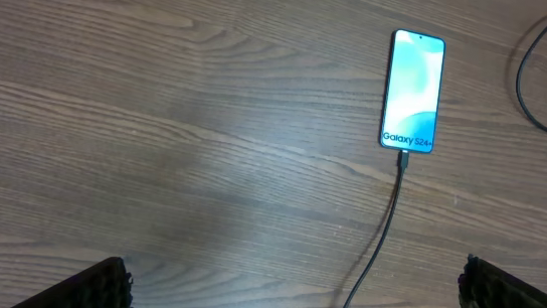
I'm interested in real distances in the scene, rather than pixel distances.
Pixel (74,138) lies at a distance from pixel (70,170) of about 36 mm.
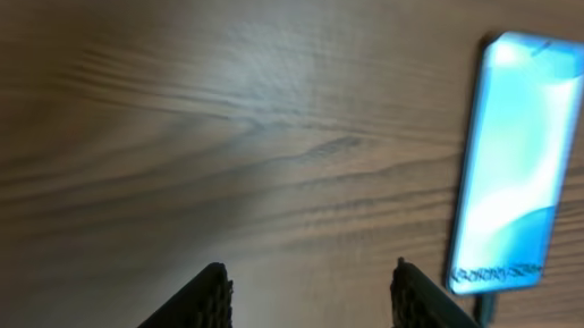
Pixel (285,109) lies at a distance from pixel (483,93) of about 109 mm.
